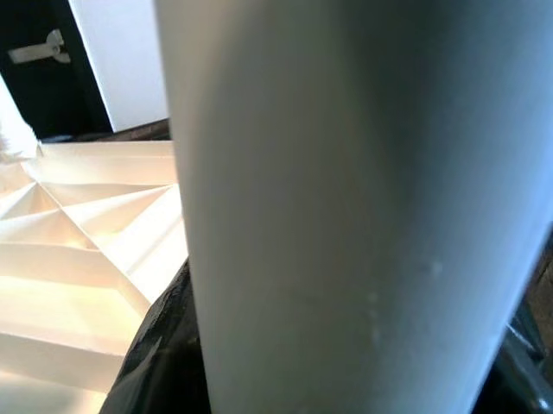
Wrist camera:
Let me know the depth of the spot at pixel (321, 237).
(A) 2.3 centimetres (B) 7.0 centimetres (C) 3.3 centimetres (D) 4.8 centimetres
(D) 4.8 centimetres
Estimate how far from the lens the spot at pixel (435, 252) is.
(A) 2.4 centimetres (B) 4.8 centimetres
(B) 4.8 centimetres
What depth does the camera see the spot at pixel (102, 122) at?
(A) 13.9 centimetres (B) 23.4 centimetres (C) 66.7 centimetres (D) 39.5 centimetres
(C) 66.7 centimetres
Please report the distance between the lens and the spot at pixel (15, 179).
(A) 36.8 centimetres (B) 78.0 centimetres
(A) 36.8 centimetres
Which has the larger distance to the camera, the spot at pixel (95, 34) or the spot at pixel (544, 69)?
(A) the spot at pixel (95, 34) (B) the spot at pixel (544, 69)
(A) the spot at pixel (95, 34)
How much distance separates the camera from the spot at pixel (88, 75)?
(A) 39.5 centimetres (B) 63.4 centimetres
(B) 63.4 centimetres
